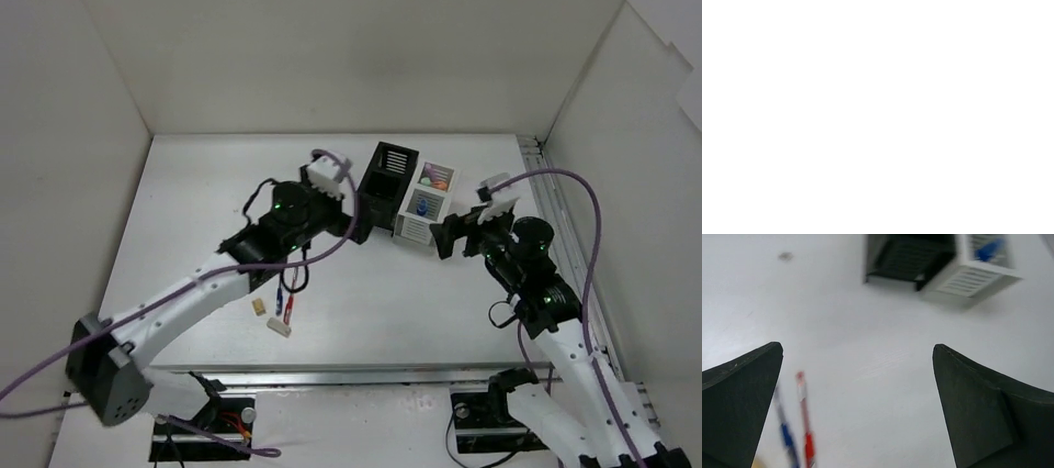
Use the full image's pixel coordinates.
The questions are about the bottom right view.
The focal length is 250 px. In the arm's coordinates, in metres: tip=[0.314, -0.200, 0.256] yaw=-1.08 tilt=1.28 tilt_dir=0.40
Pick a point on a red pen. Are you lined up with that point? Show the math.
Red pen: pixel (805, 430)
Spot straight below the gripper: (816, 390)
Error right in the image ≈ -0.010 m
Error up in the image ≈ -0.055 m
Image right, in the arm's axes = (cos(yaw), sin(yaw)) = (cos(-1.08), sin(-1.08)) = (0.471, -0.882)
Image up, in the arm's axes = (-sin(yaw), cos(yaw)) = (0.882, 0.471)
Move = error right × image right + error up × image up = -0.010 × (0.471, -0.882) + (-0.055) × (0.882, 0.471) = (-0.053, -0.017) m
Goal = tip + move = (0.314, -0.200) + (-0.053, -0.017) = (0.261, -0.217) m
Length of the move = √((-0.053)² + (-0.017)²) = 0.056 m
Lined up (within 0.02 m)? 0.056 ≥ 0.02, so no
